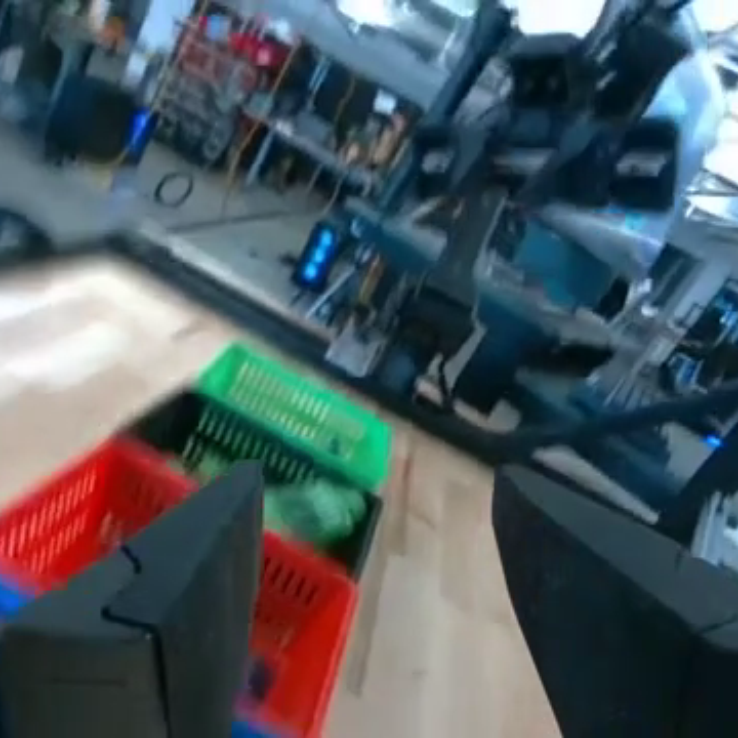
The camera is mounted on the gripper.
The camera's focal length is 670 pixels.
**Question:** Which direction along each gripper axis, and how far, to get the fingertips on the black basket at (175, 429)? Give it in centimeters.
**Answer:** Left by 10.6 cm / down by 12.7 cm / forward by 30.1 cm.

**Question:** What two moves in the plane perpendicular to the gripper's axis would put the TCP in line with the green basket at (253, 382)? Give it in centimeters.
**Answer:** Left by 6.5 cm / down by 13.3 cm.

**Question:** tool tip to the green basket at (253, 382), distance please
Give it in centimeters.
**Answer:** 43.1 cm.

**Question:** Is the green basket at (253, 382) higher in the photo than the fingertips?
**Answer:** Yes.

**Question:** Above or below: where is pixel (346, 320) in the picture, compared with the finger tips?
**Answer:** Above.

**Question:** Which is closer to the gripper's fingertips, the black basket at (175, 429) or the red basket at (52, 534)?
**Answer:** The red basket.

